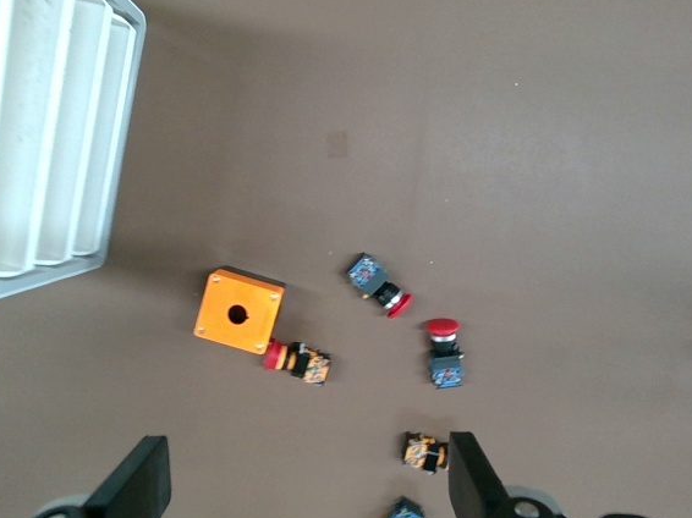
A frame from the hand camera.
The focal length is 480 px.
Tell me the distance between the camera and the spot at pixel <188, 287>.
55.6 centimetres
i need the depth for the spot at pixel <549, 318>
58.0 centimetres
What is the true 3D distance from the spot at pixel <585, 237> to the spot at pixel <188, 287>?
47.6 centimetres
